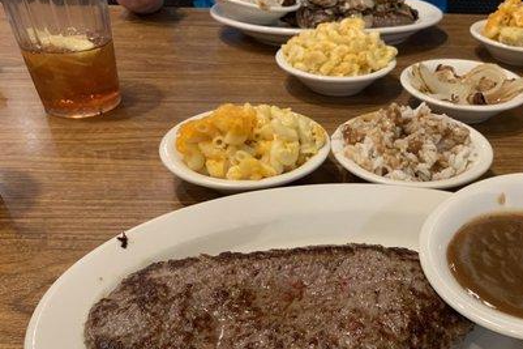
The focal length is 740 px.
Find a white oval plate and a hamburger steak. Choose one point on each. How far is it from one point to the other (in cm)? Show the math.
White oval plate: at (288, 33), depth: about 79.9 cm
Hamburger steak: at (270, 331), depth: about 42.1 cm
Difference in the image plane: about 27.1 cm
Depth difference = 79.9 - 42.1 = 37.8 cm
Straight-line distance = sqrt(difference in the image plane^2 + depth difference^2) = sqrt(27.1^2 + 37.8^2) = 46.5 cm
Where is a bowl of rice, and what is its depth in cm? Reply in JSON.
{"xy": [411, 148], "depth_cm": 58.6}
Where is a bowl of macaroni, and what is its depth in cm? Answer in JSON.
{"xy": [244, 148], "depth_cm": 56.9}
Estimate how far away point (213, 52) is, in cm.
81.2
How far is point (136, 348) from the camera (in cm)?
41.3
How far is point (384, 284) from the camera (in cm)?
44.8
